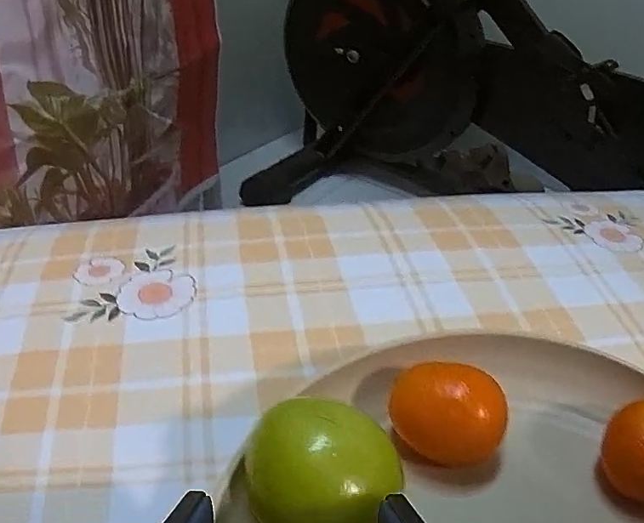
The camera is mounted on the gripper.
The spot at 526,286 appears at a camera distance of 0.312m.
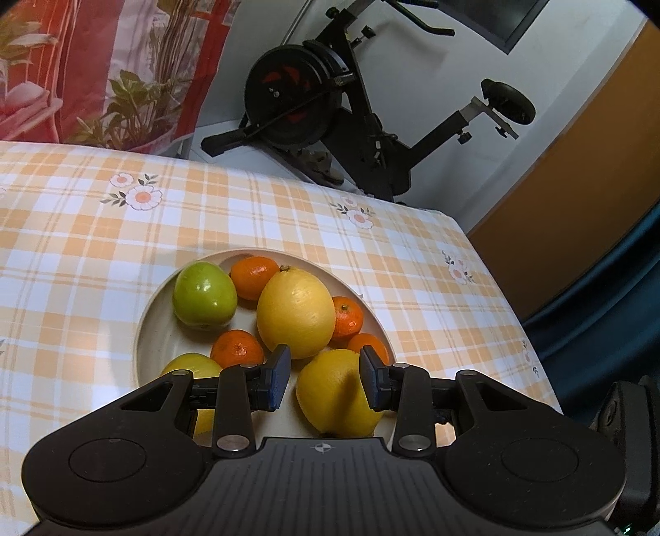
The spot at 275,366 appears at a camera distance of 0.114m.
